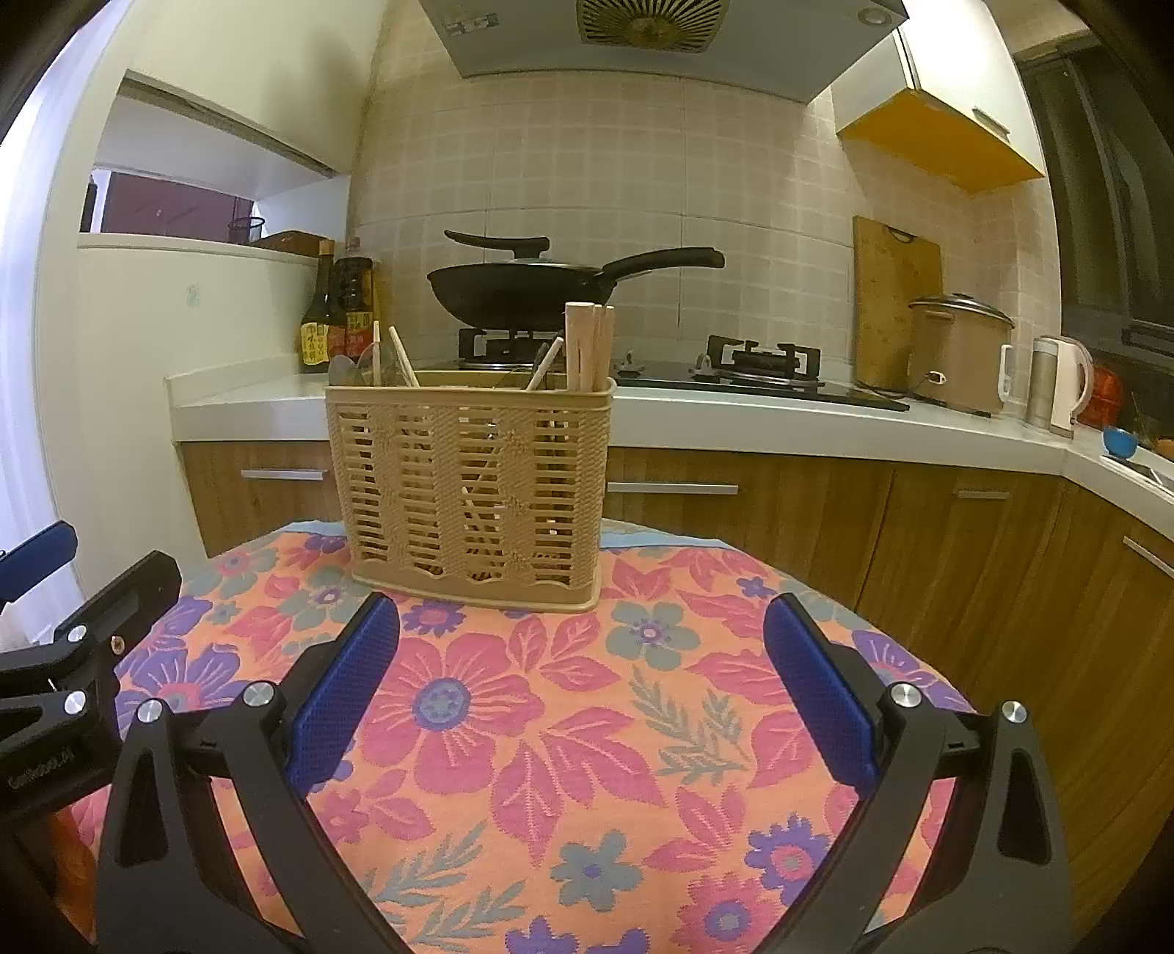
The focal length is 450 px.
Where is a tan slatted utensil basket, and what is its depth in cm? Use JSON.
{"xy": [470, 492], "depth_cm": 26.9}
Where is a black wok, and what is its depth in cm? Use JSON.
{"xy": [523, 293], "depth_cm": 61.0}
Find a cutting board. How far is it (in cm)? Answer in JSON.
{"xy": [899, 266], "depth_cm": 88.6}
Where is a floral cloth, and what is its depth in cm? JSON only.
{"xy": [613, 776], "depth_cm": 17.2}
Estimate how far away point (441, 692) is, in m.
0.21
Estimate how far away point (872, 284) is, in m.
0.90
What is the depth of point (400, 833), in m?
0.13
